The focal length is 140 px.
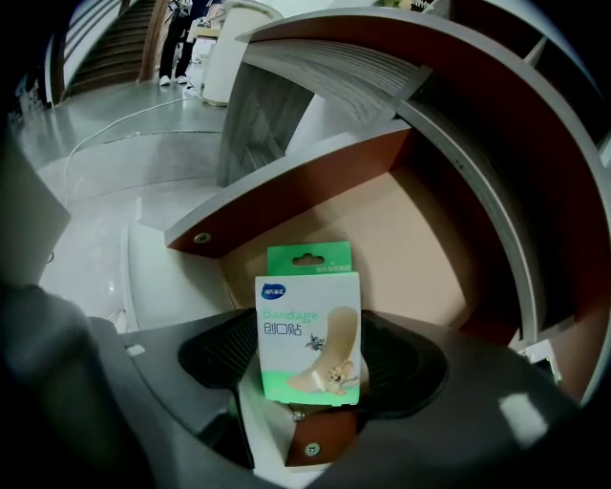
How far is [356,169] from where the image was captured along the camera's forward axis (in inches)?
4.01

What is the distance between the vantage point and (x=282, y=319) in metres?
0.10

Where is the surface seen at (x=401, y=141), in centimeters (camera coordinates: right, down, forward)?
(7.4, -7.8, 8.7)

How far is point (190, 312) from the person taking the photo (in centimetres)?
7.1

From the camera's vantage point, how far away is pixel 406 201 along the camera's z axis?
0.12 m

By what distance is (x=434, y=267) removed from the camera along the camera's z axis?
0.10 m

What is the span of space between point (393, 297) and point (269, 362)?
108 mm

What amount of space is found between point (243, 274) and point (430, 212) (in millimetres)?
184

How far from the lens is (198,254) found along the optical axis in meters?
0.10

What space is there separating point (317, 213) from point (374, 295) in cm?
8.3

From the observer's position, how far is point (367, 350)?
67mm

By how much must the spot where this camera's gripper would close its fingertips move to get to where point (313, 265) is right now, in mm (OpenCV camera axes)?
(12, -35, 2)

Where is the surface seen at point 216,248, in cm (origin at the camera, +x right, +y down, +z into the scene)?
(-7.4, 0.6, 10.7)

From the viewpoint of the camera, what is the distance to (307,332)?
0.268ft

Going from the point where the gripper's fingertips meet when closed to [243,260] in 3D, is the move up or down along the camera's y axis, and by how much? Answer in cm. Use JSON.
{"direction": "up", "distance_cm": 3.6}

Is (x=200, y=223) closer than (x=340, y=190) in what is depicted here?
Yes

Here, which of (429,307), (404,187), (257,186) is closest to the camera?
(257,186)

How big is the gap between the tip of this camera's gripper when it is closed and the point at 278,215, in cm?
7.5

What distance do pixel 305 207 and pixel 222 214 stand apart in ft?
0.22

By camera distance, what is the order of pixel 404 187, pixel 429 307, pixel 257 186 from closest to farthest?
pixel 257 186, pixel 429 307, pixel 404 187

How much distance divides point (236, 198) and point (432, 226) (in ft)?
0.53

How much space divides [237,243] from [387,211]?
135mm

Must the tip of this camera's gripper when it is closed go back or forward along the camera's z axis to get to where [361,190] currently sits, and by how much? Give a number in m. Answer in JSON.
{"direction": "forward", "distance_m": 0.019}

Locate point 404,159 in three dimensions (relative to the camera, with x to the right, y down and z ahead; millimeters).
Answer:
(96, -82, 114)

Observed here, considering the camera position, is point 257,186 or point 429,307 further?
point 429,307

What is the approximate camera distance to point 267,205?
0.09 m
